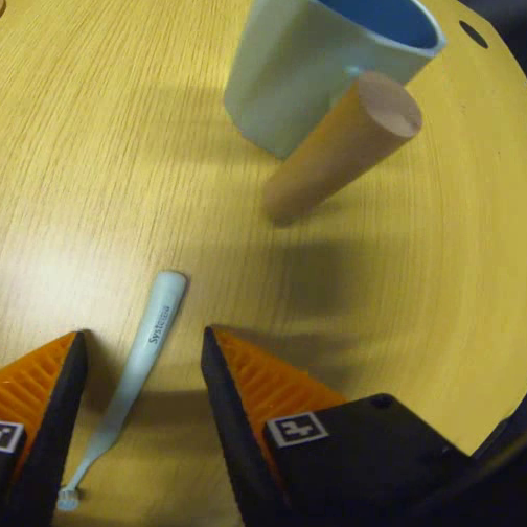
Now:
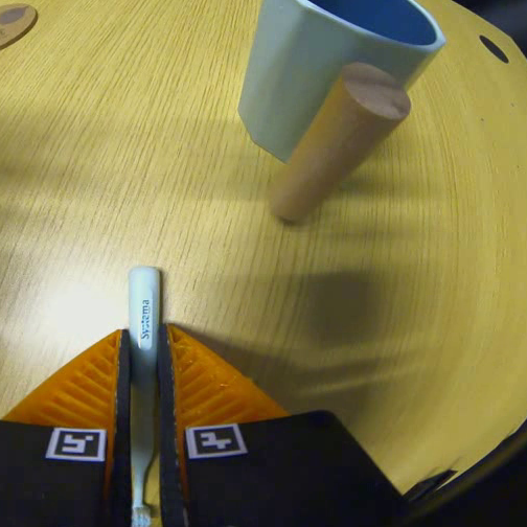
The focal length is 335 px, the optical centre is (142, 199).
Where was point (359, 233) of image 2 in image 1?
[347, 225]
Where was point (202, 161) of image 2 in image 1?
[188, 157]
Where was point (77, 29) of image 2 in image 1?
[48, 18]
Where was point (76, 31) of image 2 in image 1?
[47, 20]
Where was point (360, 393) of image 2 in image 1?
[353, 375]
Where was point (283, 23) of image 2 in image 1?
[281, 18]
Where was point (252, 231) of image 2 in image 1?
[243, 228]
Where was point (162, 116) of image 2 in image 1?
[144, 110]
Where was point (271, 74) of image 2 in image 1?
[263, 70]
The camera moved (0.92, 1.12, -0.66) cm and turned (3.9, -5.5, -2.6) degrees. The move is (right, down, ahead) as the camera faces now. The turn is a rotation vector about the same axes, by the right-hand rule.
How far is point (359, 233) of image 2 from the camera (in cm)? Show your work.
Match in image 1: (347, 225)
Lens distortion: too large to triangulate
Depth by eye: about 15.1 cm
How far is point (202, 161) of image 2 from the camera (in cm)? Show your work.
Match in image 1: (188, 157)
Lens distortion: too large to triangulate
Depth by eye: about 17.5 cm
